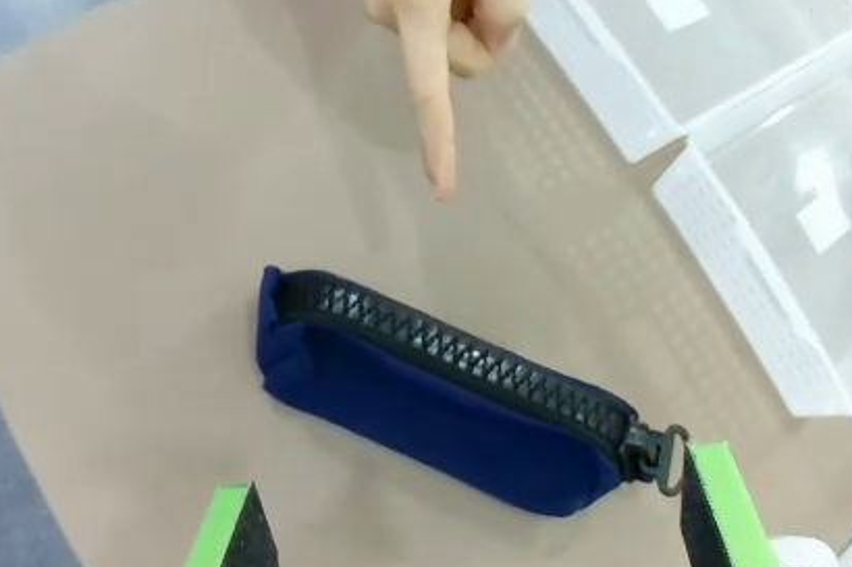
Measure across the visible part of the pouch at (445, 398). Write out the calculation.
Real span ≈ 21.3 cm
Opposite edges: (258, 318), (635, 481)
Span in pixels = sqrt((635 - 258)^2 + (481 - 318)^2) = 411 px
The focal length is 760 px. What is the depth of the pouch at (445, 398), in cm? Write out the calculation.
Distance = focal length * real span / span in pixels = 760 * 21.3 / 411 = 39.4 cm
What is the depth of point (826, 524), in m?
0.464
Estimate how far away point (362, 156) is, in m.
0.471
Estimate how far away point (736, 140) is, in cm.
53.3
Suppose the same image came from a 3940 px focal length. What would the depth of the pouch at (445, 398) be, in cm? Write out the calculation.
Distance = focal length * real span / span in pixels = 3940 * 21.3 / 411 = 204.2 cm
